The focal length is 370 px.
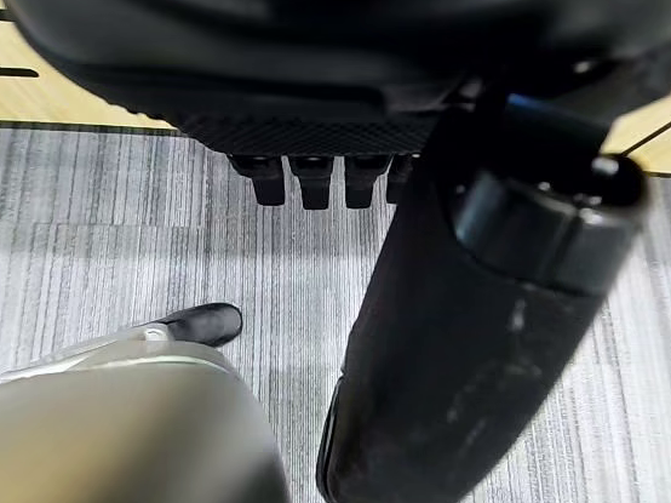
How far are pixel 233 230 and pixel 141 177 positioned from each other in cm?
17.8

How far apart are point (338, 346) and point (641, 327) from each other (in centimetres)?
58.9

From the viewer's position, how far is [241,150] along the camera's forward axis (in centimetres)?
8.7

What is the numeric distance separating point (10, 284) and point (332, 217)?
510mm

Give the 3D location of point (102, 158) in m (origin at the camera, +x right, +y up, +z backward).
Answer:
(-0.390, 0.155, -0.618)

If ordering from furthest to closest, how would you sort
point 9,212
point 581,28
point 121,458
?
point 9,212
point 121,458
point 581,28

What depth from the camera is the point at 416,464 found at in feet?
0.224

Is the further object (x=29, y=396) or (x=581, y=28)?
(x=29, y=396)

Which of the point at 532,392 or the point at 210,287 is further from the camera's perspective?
the point at 210,287

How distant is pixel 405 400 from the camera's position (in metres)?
0.063

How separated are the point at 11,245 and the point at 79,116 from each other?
9.20 inches

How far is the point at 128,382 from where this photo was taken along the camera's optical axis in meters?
0.095

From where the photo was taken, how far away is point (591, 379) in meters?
0.661

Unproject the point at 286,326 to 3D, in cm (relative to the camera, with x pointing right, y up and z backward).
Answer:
(-8.0, -12.5, -59.8)

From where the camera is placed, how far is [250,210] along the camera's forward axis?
2.076 feet

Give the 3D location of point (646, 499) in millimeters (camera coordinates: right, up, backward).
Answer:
(546, -436, -622)

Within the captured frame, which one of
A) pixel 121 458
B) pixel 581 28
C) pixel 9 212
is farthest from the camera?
pixel 9 212

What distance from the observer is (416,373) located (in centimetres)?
6.0

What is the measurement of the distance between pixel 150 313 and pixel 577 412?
2.455 ft

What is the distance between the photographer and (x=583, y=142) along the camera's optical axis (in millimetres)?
48

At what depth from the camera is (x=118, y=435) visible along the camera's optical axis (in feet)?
0.263

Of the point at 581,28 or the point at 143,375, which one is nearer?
the point at 581,28
